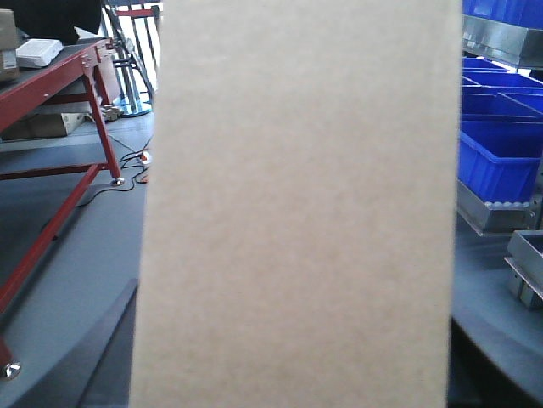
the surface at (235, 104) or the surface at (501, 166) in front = surface at (235, 104)
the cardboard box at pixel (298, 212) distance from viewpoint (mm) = 73
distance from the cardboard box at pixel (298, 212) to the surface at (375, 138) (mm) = 19
